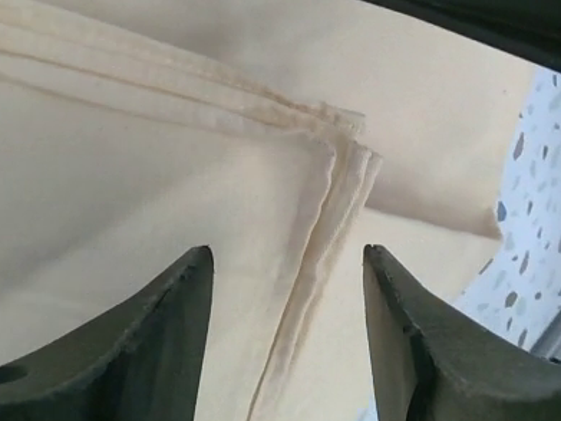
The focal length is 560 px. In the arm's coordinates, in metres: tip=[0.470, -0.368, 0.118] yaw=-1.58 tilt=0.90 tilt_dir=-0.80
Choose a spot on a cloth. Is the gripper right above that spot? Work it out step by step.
Cloth: at (102, 69)
Where the gripper would land: (204, 210)
Offset right in the picture ≈ -0.022 m
Offset up in the picture ≈ 0.044 m
Picture right, in the arm's axes = (cos(yaw), sin(yaw)) = (cos(-1.58), sin(-1.58)) = (-0.009, -1.000)
Picture up, in the arm's axes = (-sin(yaw), cos(yaw)) = (1.000, -0.009)
Move = offset right × picture right + offset up × picture up = -0.022 × (-0.009, -1.000) + 0.044 × (1.000, -0.009) = (0.044, 0.022) m
Target = tip + move = (0.470, -0.368) + (0.044, 0.022) = (0.514, -0.346) m
Distance to move = √(0.044² + 0.022²) = 0.049 m
Lined up (within 0.02 m)? 0.049 ≥ 0.02, so no
